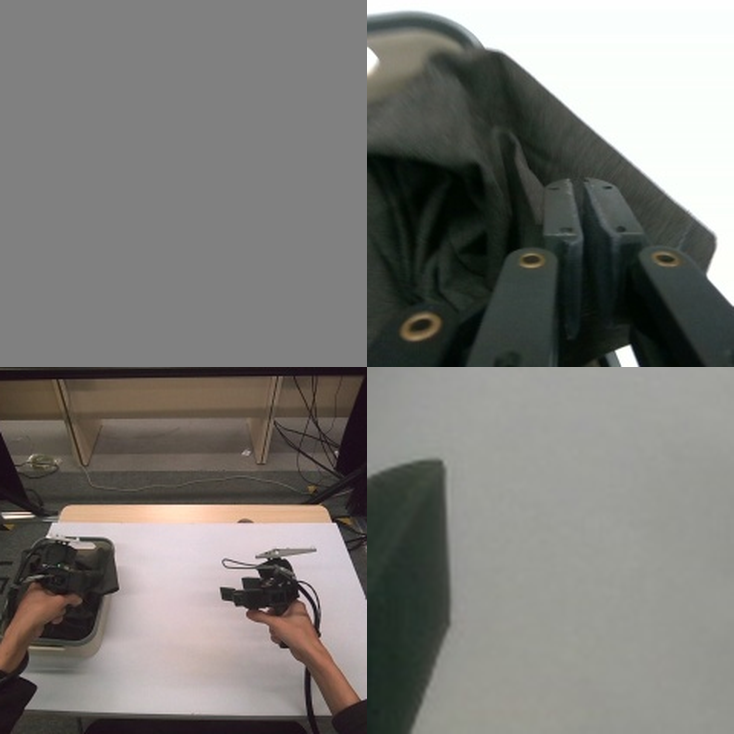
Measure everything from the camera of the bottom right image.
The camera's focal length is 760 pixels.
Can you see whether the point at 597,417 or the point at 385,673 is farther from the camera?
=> The point at 597,417
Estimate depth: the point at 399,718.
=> 8.3 centimetres
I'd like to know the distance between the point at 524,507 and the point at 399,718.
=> 19.5 centimetres
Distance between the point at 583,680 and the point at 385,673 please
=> 16.7 centimetres
